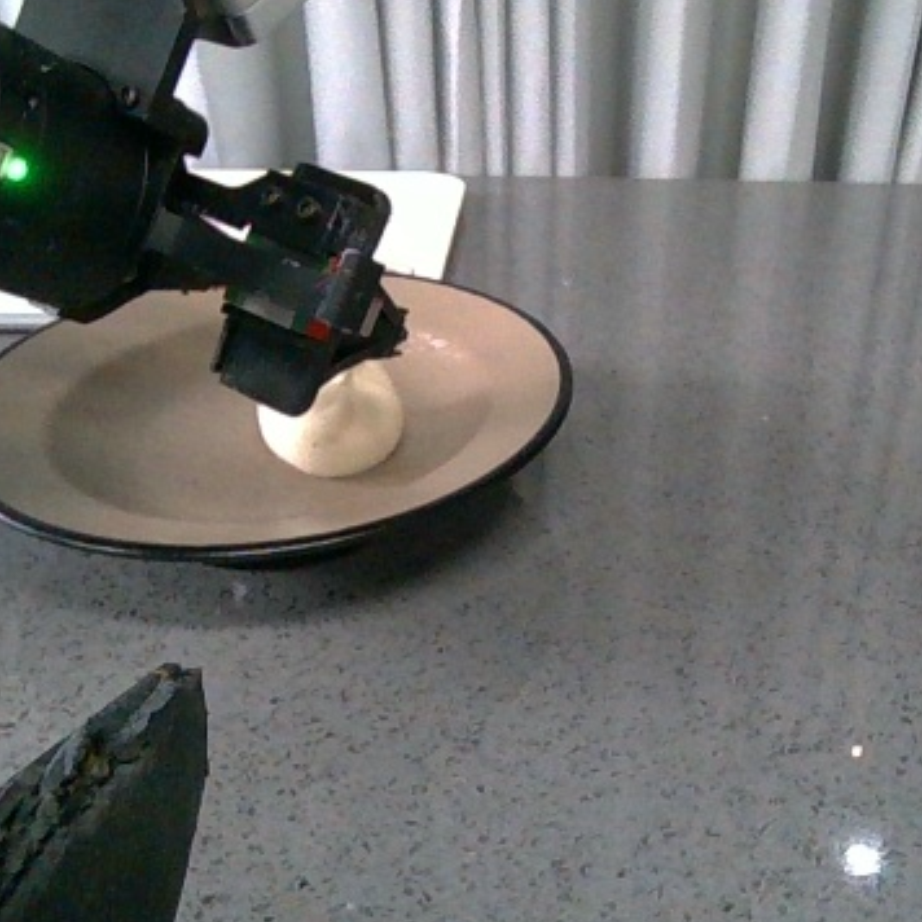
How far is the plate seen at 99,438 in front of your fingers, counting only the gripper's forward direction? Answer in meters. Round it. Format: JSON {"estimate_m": 0.26}
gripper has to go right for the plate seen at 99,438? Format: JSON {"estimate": false}
